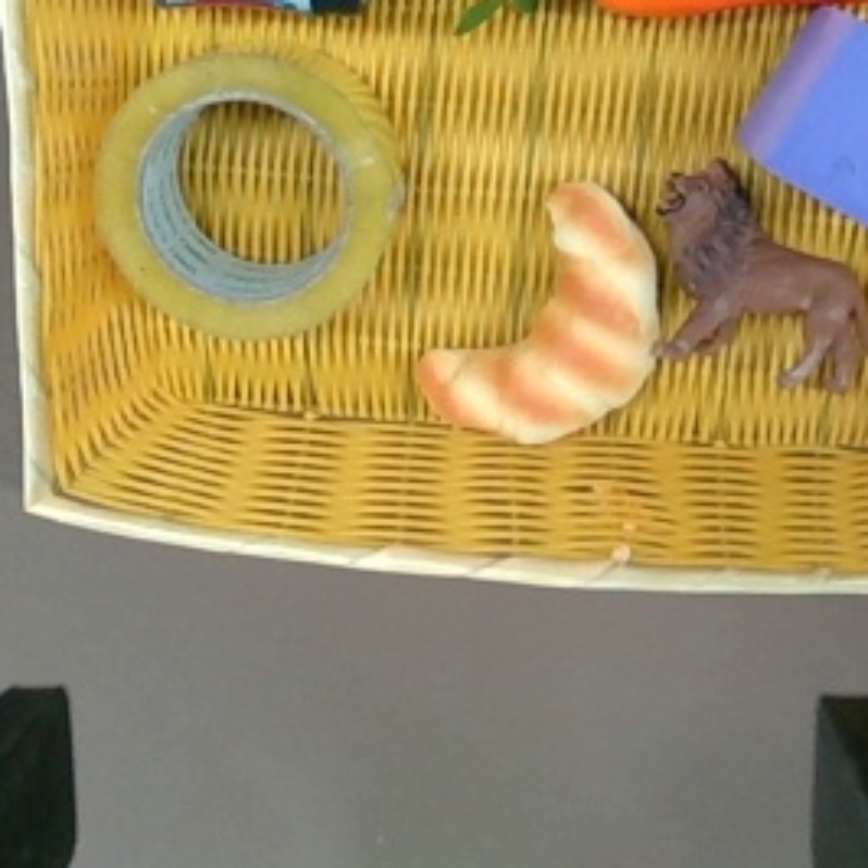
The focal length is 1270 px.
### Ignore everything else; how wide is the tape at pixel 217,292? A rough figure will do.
Around 11 cm

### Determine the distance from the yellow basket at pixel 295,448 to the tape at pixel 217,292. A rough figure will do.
Around 8 cm

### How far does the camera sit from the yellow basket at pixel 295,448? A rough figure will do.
Around 54 cm

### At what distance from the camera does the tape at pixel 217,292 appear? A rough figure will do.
Around 49 cm

